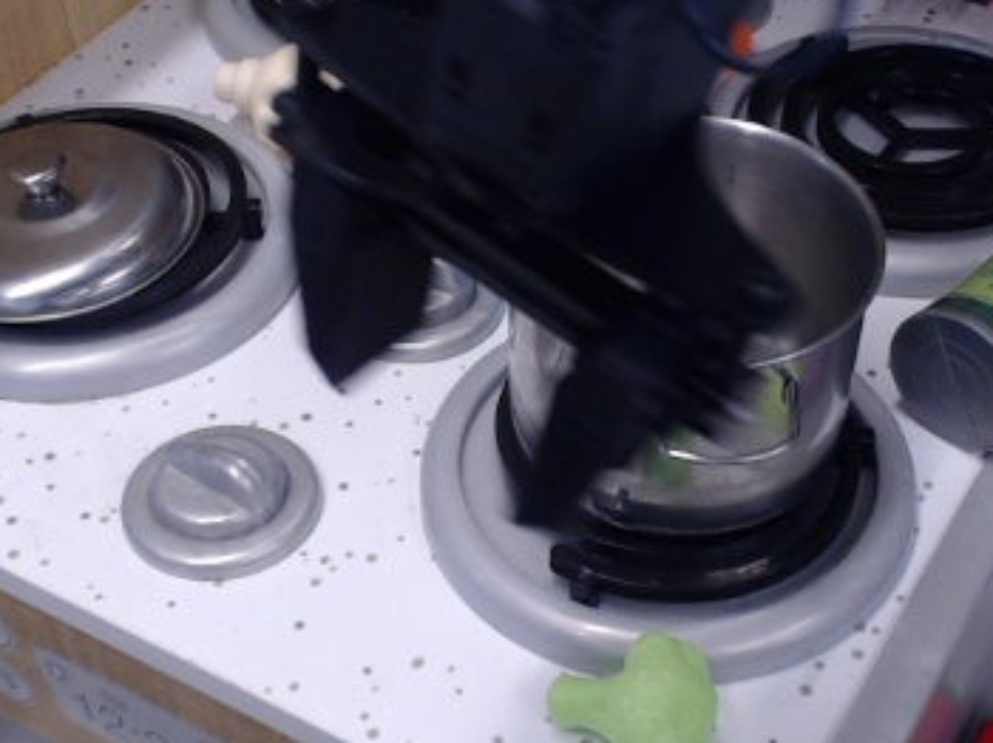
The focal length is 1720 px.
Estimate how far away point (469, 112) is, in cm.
26.1
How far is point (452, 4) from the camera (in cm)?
25.2
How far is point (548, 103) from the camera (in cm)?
25.0
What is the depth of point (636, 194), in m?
0.269
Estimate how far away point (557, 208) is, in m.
0.263
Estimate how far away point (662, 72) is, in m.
0.266
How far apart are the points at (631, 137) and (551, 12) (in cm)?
3.5
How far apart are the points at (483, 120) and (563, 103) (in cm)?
1.7
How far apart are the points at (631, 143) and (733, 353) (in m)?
0.037
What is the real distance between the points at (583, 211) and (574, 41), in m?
0.031
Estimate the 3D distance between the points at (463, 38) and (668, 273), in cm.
4.6
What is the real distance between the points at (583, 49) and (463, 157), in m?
0.033
